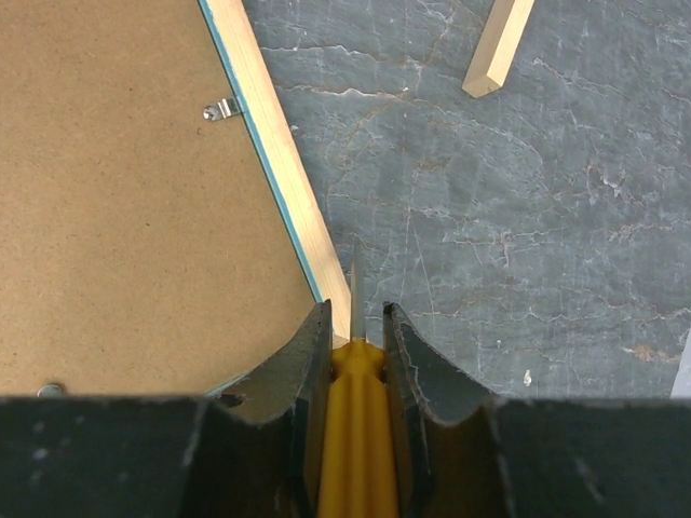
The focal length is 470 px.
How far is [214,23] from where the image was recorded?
0.662 feet

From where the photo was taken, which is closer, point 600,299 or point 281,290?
point 281,290

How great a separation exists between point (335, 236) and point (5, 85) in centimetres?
14.7

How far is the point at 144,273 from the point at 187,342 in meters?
0.035

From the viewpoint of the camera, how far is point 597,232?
0.315 m

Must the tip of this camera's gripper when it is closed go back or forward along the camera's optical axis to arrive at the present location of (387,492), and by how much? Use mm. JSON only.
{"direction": "back", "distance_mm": 69}

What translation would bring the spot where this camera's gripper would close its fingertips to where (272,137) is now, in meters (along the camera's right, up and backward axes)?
(-0.037, 0.071, -0.060)

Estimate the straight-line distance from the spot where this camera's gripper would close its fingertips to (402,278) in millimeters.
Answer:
110

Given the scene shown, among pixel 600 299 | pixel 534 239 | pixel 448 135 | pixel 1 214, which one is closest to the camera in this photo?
pixel 1 214

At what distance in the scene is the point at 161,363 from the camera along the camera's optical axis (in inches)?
7.97

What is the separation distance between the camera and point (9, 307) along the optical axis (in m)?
0.181

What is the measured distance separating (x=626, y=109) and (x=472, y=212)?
157mm

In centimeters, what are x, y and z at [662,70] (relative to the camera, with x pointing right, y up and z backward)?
(23.8, 14.2, -33.8)

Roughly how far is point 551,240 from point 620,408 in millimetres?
291

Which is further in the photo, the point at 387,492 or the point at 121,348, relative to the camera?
the point at 121,348

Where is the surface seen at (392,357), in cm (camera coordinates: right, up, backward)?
(1.0, -2.1, -9.8)

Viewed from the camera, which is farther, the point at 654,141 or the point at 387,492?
the point at 654,141

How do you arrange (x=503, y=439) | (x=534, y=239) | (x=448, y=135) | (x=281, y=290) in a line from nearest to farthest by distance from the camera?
1. (x=503, y=439)
2. (x=281, y=290)
3. (x=448, y=135)
4. (x=534, y=239)

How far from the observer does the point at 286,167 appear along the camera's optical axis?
0.214 meters

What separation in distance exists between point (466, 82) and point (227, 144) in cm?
14.3

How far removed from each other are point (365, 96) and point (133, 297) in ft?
0.491

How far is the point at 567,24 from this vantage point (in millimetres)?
300

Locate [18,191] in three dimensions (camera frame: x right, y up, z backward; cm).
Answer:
(-12.4, 2.6, -18.1)

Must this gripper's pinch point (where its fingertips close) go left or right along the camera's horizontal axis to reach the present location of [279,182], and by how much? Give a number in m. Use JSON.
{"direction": "left", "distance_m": 0.035}

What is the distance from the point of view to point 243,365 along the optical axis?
0.216 m

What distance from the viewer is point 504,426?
32mm

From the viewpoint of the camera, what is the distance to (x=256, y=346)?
219 mm
